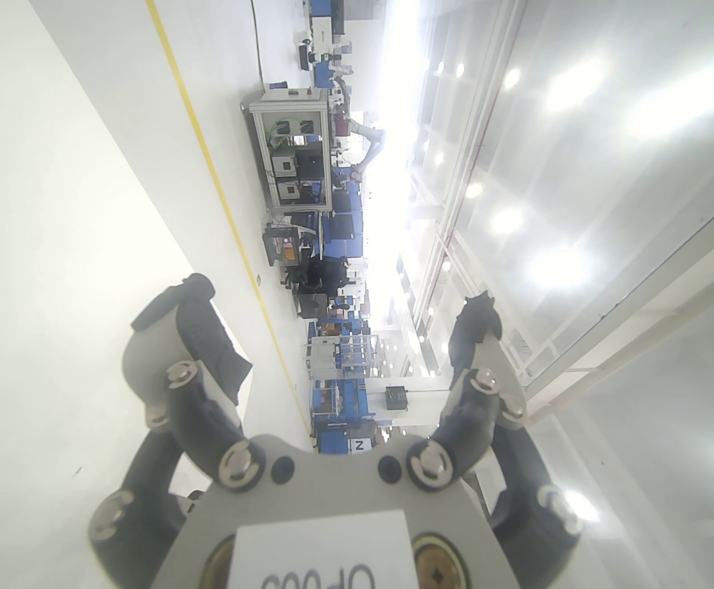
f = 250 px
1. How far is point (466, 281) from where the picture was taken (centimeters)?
About 656.1 cm.
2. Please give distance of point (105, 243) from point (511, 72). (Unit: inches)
About 277.4 in.
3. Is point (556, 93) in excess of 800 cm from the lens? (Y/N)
N.
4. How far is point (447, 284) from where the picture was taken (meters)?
About 7.396 m.
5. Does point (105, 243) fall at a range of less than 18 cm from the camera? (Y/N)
N.
